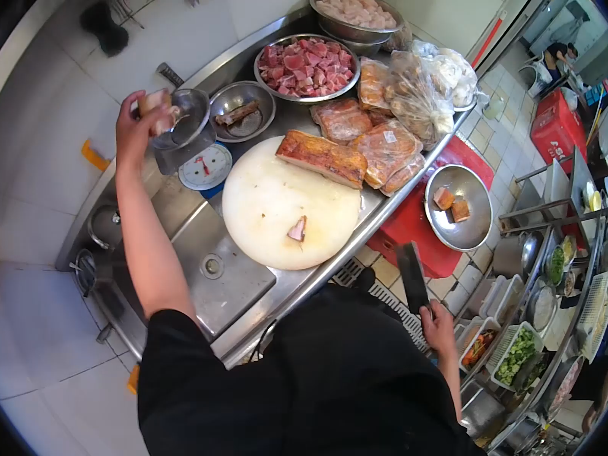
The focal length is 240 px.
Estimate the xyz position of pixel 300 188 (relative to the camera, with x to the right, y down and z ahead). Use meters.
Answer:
(-0.010, -0.105, 0.625)

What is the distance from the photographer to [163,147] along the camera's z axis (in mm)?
445

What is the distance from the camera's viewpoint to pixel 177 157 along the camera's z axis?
1.576 feet

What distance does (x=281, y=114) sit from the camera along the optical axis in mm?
758

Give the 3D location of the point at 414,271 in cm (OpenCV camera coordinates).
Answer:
(26.6, 10.7, 51.7)

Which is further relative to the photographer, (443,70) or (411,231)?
(411,231)

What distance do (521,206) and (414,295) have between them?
1617 millimetres

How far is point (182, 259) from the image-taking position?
1.091 metres

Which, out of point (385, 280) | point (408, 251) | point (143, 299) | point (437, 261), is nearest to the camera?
point (143, 299)

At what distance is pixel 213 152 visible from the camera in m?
0.585

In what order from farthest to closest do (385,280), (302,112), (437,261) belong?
(385,280) > (437,261) > (302,112)

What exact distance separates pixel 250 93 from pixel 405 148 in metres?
0.498

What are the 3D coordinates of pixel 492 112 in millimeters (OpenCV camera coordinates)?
(1835, -1087, 1509)

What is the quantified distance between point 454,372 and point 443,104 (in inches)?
26.16

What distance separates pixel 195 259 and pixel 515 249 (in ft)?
6.291

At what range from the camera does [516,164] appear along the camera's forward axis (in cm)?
149.8

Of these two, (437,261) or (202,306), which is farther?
(202,306)

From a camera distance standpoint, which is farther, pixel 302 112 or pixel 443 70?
pixel 302 112

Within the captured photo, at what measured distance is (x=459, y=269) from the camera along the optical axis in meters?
1.435

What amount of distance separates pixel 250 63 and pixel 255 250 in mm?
619

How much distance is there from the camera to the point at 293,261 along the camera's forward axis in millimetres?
592

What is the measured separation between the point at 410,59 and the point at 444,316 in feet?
2.316

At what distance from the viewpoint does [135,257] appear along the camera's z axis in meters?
0.304
